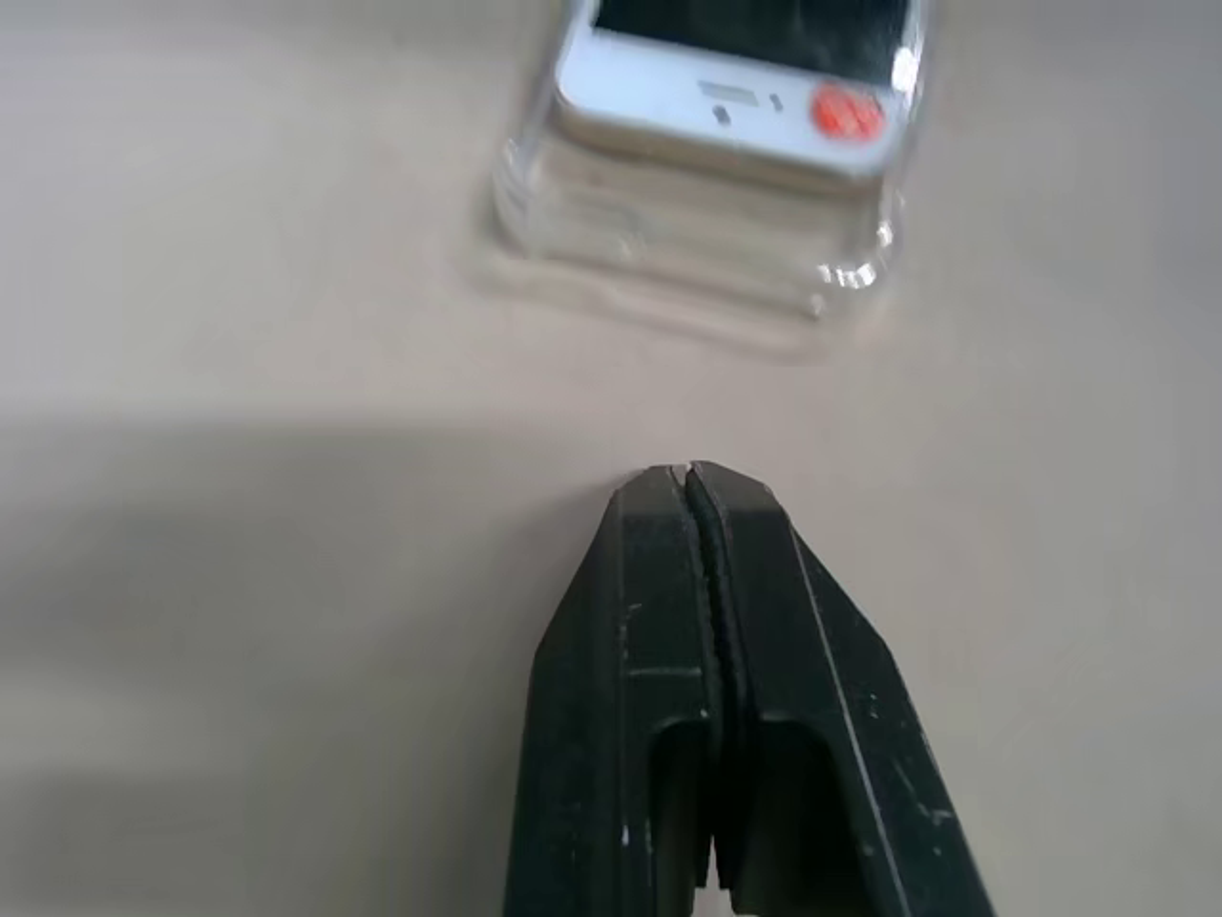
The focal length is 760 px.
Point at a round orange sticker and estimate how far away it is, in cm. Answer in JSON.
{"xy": [846, 115], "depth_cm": 11.3}
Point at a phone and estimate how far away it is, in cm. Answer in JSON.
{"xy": [783, 90], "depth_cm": 11.4}
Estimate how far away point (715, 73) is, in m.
0.115
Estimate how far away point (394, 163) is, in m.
0.120
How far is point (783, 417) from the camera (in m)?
0.106
